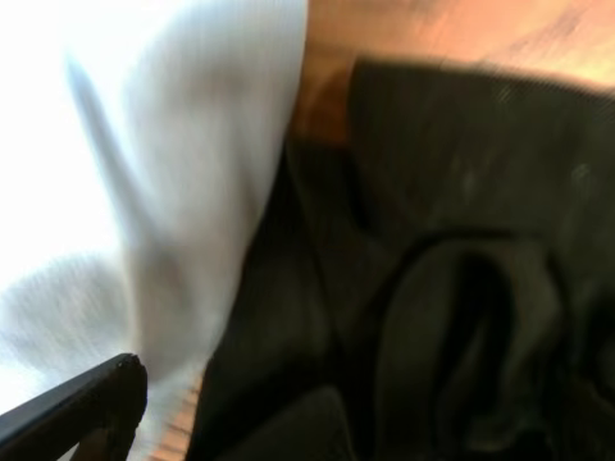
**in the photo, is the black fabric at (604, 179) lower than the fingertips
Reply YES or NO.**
NO.

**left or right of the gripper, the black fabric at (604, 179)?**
right

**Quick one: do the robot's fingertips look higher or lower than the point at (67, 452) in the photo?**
Higher.

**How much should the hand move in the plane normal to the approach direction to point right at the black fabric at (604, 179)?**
6.6 cm right, 3.8 cm up.

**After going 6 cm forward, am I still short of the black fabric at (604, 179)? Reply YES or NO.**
NO.

